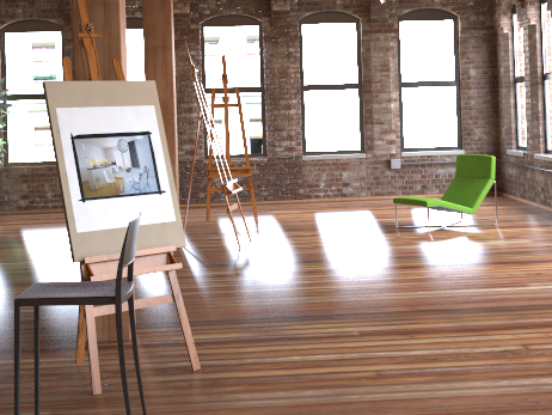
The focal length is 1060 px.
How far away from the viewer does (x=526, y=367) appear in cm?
553

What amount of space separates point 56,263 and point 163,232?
4.64m

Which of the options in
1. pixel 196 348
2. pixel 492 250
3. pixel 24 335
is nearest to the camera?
pixel 196 348

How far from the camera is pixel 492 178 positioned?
11.8 meters

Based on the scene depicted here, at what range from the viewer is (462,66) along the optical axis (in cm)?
1578

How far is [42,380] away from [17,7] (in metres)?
10.8

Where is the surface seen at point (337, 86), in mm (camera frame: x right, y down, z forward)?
(928, -1817, 15846)

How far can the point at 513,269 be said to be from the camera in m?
8.73

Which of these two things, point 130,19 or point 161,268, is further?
point 130,19

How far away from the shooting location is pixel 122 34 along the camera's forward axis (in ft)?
21.4

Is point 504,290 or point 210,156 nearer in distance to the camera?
point 504,290

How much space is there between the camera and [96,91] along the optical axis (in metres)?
5.71

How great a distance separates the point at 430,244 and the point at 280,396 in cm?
552

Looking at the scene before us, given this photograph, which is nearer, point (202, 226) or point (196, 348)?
point (196, 348)

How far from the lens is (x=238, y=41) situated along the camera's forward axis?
15786 mm

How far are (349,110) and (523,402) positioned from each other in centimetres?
1123

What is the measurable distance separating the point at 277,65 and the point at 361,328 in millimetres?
9414

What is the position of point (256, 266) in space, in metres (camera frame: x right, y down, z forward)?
(-0.17, 0.51, 9.52)

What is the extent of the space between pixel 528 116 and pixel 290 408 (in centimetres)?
987

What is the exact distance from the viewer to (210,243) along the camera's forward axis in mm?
11285

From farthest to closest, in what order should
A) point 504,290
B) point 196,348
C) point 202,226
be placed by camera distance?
point 202,226 > point 504,290 > point 196,348

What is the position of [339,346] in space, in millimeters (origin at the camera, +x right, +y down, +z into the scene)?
(372, 794, 6215)

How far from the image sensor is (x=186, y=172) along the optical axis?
1576cm
